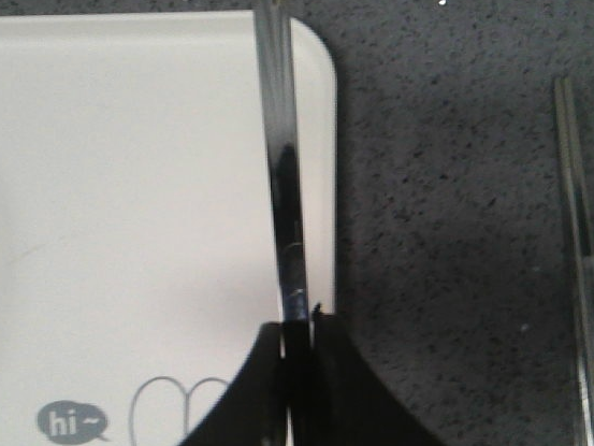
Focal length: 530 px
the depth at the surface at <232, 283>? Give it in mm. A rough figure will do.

227 mm.

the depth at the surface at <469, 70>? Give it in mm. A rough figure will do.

227 mm.

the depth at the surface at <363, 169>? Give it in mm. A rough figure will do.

227 mm.

